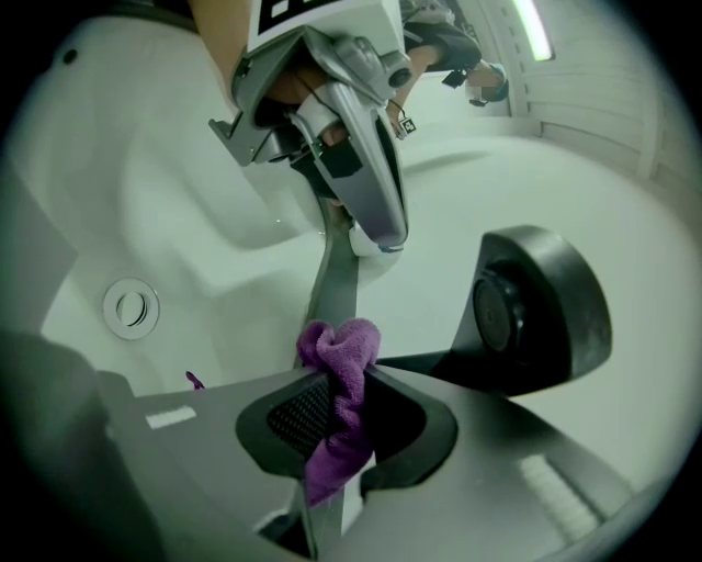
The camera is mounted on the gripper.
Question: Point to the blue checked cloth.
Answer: Not in this picture

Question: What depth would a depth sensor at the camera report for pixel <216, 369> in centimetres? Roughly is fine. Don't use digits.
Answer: Thirteen centimetres

